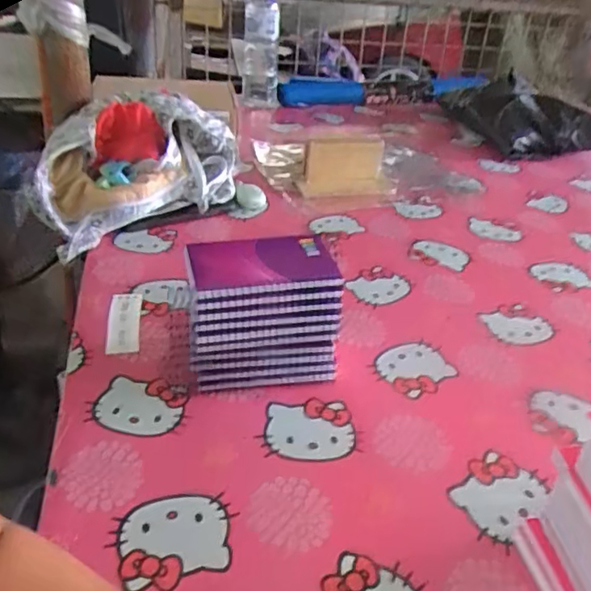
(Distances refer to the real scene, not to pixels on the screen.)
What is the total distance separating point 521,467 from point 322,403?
17.9cm

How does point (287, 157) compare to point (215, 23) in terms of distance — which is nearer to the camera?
point (287, 157)

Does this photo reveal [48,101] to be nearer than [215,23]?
Yes

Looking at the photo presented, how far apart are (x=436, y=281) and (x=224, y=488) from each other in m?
0.411

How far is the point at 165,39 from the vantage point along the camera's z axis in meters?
1.409

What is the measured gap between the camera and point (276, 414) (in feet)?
1.780

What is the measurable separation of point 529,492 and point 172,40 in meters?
1.312

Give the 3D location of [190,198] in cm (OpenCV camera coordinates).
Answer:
(-15.0, -13.9, 85.5)

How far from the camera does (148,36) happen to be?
1.370 metres

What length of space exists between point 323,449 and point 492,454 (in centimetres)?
14.6

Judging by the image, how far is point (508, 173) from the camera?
44.51 inches

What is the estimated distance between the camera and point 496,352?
651mm

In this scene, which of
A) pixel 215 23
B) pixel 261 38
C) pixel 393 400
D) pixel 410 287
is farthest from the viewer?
pixel 215 23

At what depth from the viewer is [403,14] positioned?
4.952 feet

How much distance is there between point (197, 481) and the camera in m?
0.472

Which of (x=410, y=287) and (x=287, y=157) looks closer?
(x=410, y=287)

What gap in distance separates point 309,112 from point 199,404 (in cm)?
97.3

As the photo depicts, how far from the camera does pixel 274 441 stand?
20.20 inches

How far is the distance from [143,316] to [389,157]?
0.684 metres

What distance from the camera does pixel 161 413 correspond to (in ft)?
1.747

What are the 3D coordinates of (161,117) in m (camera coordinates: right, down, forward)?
(-0.189, -0.250, 0.838)

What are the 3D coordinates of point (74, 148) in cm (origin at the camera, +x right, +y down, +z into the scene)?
(-29.7, -19.7, 80.3)

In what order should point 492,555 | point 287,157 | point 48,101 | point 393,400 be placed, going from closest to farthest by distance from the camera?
point 492,555, point 393,400, point 48,101, point 287,157
